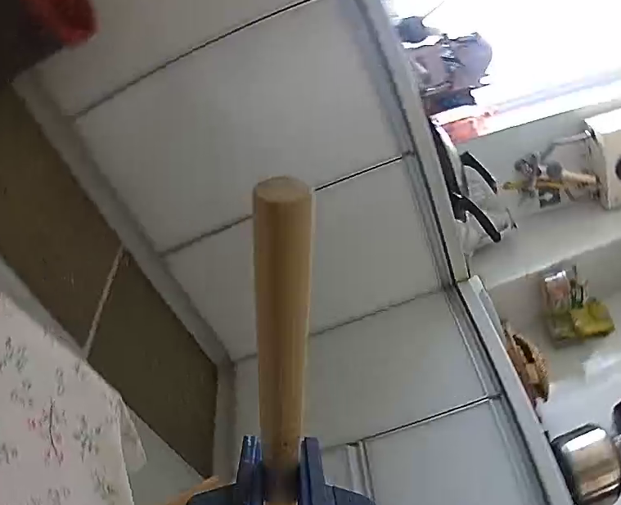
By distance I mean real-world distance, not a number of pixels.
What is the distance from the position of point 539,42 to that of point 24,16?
66.46 inches

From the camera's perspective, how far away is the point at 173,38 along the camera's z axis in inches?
36.62

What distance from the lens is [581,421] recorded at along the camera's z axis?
4.612 ft

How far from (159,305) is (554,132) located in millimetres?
1481

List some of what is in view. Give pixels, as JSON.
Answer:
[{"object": "wooden chopstick", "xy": [281, 302]}]

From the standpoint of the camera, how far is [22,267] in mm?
820

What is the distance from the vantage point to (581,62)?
5.497 feet

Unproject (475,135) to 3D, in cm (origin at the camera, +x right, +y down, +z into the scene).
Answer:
(58.0, -42.5, 168.9)

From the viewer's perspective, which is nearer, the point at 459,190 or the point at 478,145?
the point at 459,190

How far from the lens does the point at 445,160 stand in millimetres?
1298

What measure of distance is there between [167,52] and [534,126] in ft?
4.33

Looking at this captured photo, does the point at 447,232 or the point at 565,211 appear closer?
the point at 447,232

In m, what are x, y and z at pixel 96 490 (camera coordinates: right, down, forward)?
(-0.214, 0.233, 0.431)

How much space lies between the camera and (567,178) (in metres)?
1.69

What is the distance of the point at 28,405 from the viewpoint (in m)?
0.39

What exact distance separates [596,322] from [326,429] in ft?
3.77

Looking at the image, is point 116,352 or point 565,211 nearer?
point 116,352

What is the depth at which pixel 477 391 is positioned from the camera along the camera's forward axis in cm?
104.1
